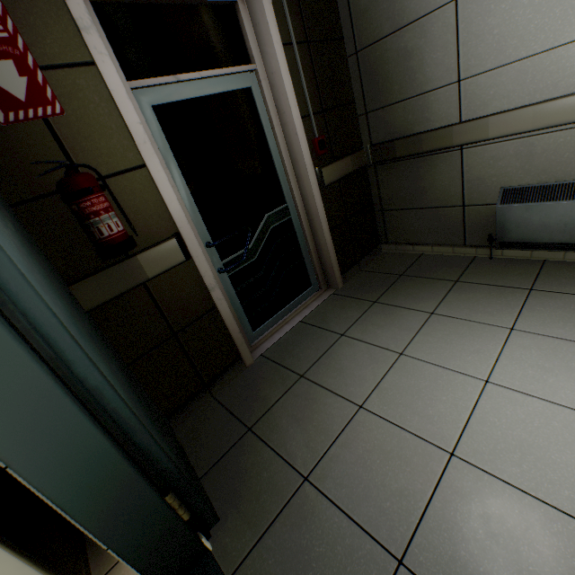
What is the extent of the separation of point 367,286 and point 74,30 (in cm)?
266

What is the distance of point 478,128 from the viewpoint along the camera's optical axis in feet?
7.26

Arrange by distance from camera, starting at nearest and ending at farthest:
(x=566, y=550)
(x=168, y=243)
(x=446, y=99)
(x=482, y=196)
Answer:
(x=566, y=550) < (x=168, y=243) < (x=446, y=99) < (x=482, y=196)

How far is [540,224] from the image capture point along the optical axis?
2.18 meters

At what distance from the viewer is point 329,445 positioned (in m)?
1.56

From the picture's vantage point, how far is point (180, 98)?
1.88 meters

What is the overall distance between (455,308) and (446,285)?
353 mm

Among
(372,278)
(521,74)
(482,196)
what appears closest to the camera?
(521,74)

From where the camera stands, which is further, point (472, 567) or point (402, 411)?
point (402, 411)

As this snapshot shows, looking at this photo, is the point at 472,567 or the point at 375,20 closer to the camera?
the point at 472,567

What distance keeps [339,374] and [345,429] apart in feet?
1.39

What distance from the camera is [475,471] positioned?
1.25m

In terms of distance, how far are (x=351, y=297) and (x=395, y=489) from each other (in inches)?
66.9

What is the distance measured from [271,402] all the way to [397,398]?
2.65ft

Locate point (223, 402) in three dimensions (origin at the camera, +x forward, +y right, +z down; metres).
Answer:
(2.09, -0.47, 0.84)

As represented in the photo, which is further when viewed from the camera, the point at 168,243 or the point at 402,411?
the point at 168,243

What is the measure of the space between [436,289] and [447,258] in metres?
0.59

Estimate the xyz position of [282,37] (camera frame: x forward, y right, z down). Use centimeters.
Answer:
(216, -4, -188)

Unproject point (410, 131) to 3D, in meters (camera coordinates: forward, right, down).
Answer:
(2.60, 1.11, -1.41)

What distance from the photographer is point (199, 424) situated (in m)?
1.98

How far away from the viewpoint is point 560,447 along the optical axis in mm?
1234

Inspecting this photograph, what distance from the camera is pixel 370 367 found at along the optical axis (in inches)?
76.9

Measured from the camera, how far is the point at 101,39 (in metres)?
1.55
